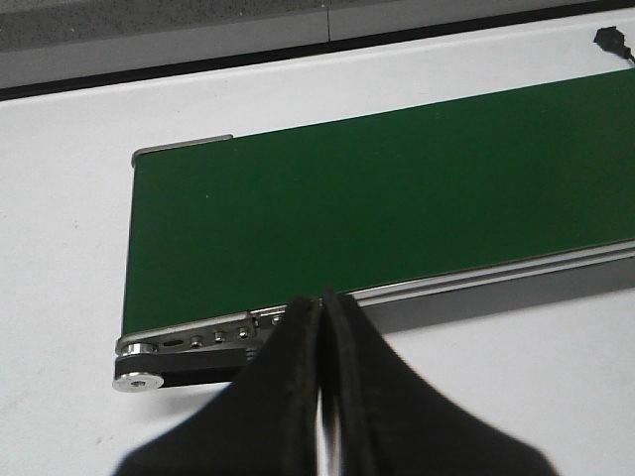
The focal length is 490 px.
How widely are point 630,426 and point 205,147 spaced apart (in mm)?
345

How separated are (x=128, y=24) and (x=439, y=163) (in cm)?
34.7

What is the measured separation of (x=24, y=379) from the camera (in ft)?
1.145

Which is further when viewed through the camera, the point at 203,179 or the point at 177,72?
the point at 177,72

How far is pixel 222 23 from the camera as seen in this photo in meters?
0.508

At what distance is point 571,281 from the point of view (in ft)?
1.195

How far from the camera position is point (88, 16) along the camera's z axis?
480 millimetres

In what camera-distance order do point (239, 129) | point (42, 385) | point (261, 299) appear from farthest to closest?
point (239, 129) > point (42, 385) > point (261, 299)

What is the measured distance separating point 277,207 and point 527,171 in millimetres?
176

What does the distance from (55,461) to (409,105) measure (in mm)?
413

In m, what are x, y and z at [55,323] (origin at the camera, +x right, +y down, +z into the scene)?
(-0.199, 0.080, 0.373)

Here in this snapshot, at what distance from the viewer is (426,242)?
1.028 ft

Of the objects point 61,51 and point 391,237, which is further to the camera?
point 61,51

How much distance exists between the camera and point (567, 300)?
0.356 m

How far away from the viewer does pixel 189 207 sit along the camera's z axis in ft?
1.140

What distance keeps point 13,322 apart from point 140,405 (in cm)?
12.8

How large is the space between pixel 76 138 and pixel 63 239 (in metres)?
0.126

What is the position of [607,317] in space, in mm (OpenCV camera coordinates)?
(204, 70, 348)

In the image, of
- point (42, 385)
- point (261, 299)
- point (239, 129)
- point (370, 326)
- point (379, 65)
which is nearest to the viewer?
point (370, 326)

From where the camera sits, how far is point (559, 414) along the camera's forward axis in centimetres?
31.4

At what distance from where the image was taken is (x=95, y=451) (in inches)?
12.51

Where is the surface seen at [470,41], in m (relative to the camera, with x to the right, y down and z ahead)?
(0.168, -0.195, 0.544)

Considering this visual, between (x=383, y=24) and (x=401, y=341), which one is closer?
(x=401, y=341)
